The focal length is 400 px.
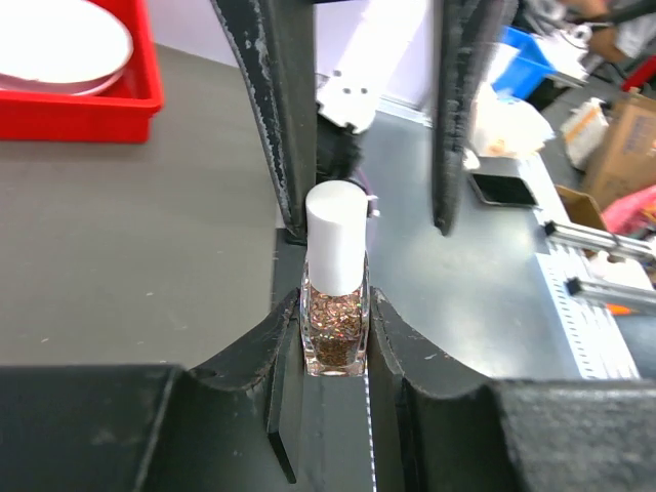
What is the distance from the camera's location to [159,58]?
2.119 ft

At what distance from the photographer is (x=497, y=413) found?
3.2 cm

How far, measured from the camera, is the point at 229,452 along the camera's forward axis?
0.186 ft

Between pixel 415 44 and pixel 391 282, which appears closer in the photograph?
pixel 391 282

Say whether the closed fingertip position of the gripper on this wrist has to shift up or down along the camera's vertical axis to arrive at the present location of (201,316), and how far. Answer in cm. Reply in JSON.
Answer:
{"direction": "down", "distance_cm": 5.8}

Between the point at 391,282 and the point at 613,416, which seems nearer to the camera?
the point at 613,416

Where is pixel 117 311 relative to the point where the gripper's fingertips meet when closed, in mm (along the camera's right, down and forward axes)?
(-224, 47, 261)

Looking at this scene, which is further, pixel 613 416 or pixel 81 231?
pixel 81 231

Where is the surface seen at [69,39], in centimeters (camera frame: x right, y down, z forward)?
(-35.2, -27.6, 52.8)

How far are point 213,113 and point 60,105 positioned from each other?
223mm

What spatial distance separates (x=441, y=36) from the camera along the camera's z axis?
3.17 inches

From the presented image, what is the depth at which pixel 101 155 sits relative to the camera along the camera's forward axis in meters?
0.506

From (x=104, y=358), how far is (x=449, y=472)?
41.8cm

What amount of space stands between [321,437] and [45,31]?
2.014 feet

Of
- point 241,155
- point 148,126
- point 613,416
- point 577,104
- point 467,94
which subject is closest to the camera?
point 613,416

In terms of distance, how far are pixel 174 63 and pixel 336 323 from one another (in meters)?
0.680

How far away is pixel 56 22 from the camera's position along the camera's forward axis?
539mm

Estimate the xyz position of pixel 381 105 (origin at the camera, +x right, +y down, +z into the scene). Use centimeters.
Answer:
(9.6, -28.1, 79.2)

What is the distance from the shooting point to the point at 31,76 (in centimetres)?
47.1

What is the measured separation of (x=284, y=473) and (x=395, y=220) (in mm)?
556

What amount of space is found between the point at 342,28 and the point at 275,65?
0.718 meters

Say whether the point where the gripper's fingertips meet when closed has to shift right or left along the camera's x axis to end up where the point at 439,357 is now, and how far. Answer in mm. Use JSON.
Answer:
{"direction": "right", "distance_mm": 22}

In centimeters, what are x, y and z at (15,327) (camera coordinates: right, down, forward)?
(-29.7, 7.6, 37.0)

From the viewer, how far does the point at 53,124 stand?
0.466 m

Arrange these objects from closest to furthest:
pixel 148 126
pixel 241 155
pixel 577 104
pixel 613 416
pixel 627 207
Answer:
1. pixel 613 416
2. pixel 148 126
3. pixel 241 155
4. pixel 627 207
5. pixel 577 104

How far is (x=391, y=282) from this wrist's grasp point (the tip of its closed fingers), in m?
0.417

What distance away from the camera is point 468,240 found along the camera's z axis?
668 mm
